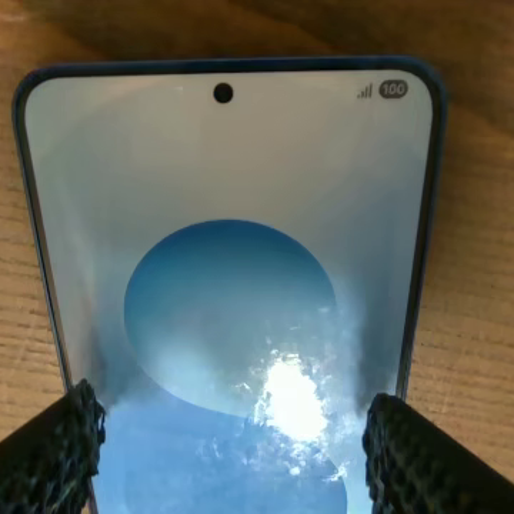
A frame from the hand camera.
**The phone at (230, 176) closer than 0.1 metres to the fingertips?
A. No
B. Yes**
B.

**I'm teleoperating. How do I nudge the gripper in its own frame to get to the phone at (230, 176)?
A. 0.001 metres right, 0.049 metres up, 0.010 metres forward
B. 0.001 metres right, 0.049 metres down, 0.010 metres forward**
A.

